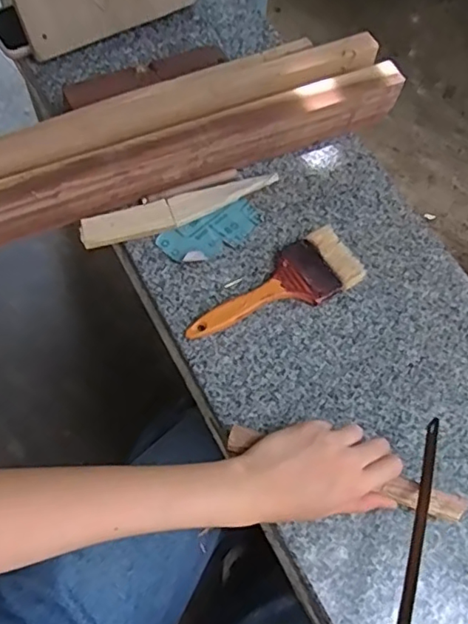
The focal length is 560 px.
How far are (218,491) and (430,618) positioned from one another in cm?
20.8

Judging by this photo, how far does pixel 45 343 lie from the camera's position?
43.63 inches

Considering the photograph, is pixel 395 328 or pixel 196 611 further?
pixel 196 611

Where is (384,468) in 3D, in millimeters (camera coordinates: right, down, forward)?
(119, 124, 445)

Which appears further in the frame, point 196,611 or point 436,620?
point 196,611

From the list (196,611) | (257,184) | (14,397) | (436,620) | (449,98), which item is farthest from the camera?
(449,98)

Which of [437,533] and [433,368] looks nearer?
[437,533]

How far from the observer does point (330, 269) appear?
555mm

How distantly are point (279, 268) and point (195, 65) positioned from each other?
0.826ft

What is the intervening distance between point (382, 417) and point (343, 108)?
331 mm

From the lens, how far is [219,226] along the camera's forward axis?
577 millimetres

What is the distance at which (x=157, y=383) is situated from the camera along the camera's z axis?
104.1cm

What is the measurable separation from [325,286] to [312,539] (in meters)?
0.233

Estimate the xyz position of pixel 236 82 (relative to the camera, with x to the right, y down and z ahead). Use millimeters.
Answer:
(2, -242, 592)

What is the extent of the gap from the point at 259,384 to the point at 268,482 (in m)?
0.114

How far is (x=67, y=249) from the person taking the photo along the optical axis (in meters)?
1.150

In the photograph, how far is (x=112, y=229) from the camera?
56.0cm

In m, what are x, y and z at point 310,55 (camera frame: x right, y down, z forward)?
(0.082, -0.275, 0.606)

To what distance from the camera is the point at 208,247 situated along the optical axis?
56.4cm

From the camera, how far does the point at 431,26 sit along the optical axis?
2163 mm

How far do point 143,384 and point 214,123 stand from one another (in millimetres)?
599

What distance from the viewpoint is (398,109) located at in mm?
2021

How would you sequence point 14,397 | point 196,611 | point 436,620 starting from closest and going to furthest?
point 436,620
point 196,611
point 14,397
